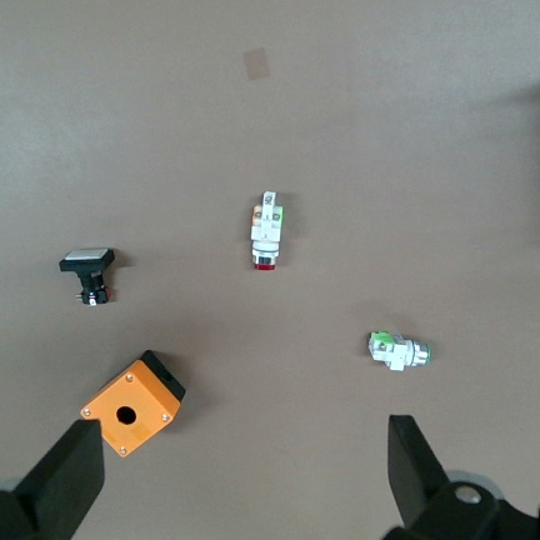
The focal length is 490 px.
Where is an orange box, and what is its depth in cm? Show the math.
Location: (138, 405)
Opposite edges: (113, 380), (158, 430)
Size in the image = √((158 − 113)² + (430 − 380)²) = 67 px
Real size ≈ 7.3 cm
Distance from the camera = focal length × real size ÷ size in the image = 490 × 7.3 ÷ 67 = 53.4 cm
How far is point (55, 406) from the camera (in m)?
0.591
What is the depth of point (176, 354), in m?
0.571
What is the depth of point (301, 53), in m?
0.500
